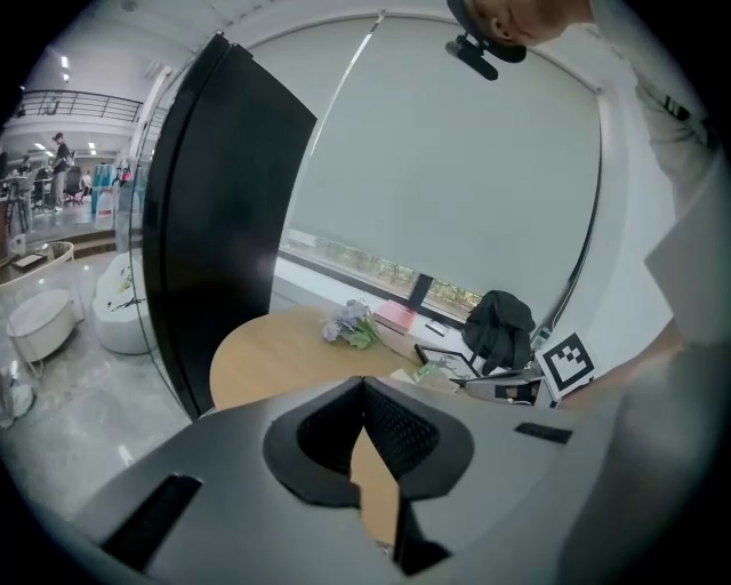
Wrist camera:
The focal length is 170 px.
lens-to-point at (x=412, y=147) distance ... 69cm
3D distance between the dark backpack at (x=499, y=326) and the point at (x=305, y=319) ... 85cm
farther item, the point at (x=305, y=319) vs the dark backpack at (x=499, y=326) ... the dark backpack at (x=499, y=326)
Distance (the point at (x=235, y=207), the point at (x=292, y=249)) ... 88cm
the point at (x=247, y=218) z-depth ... 38cm
